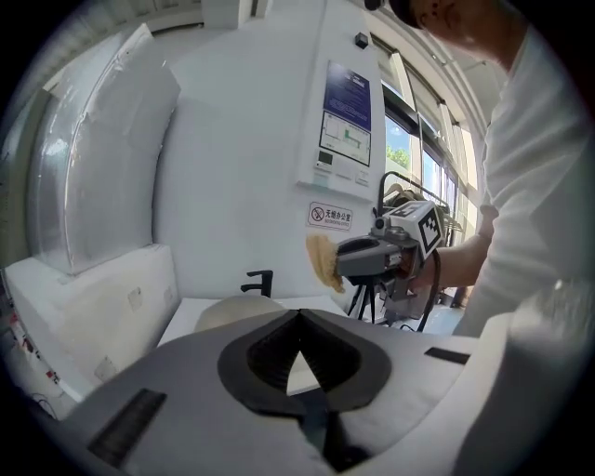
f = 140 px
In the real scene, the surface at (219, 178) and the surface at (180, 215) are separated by 21.9 centimeters, point to point.
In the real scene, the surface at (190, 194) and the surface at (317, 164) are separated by 55.3 centimeters, point to point.
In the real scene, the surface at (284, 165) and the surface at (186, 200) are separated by 43.9 centimeters, point to point.
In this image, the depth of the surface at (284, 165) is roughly 56.6 centimeters.
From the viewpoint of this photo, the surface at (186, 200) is 46.3 centimeters away.
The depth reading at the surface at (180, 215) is 46.5 centimeters.
